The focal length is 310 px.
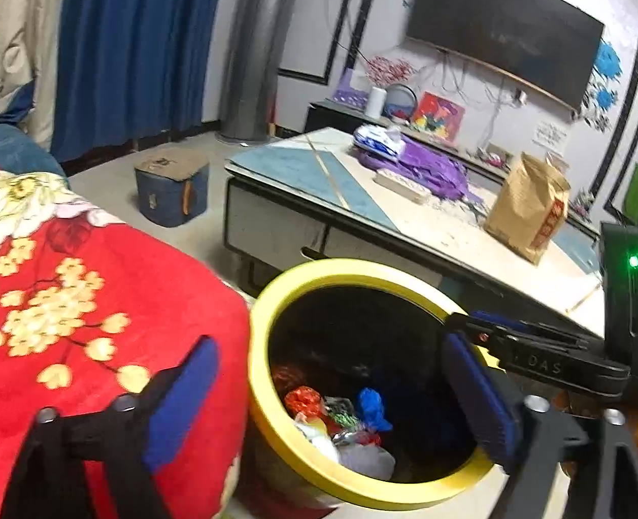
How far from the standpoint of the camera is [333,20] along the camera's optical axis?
1767 millimetres

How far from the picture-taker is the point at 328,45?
1.882 meters

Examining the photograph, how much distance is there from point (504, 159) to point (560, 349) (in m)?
2.012

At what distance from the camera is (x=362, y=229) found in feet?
2.229

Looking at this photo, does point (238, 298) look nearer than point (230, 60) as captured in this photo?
Yes

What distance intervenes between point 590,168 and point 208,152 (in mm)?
2576

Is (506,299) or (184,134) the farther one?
(184,134)

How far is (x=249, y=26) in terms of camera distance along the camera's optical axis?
1666 millimetres

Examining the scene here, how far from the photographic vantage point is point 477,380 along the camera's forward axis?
8.9cm

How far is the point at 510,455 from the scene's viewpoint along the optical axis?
0.197ft

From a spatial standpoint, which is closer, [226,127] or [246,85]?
[246,85]

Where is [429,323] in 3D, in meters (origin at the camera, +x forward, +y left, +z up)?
(0.364, -0.136, -0.079)

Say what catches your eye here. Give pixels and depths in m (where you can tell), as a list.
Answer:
- red flowered blanket [48, 342]
- blue box [170, 190]: 1.098 m

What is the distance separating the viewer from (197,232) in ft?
3.981

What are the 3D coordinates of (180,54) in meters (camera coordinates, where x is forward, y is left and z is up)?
(1.554, 0.905, 1.316)

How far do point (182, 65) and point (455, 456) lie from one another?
2.234 metres

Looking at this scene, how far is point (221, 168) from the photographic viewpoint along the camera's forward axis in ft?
5.781

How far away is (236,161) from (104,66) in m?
1.306
